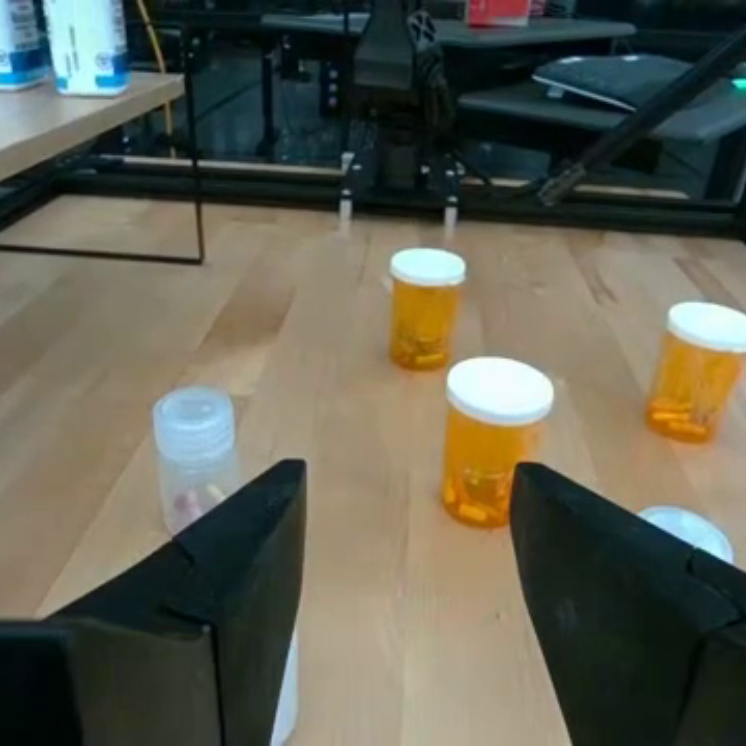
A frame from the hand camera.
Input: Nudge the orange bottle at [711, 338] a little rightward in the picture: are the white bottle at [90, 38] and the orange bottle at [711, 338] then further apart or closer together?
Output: Further apart
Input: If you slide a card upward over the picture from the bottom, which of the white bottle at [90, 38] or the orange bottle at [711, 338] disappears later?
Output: The white bottle
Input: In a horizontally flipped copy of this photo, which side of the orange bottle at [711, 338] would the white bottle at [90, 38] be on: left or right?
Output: Right
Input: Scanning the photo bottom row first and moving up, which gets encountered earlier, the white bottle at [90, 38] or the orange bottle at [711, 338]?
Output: The orange bottle
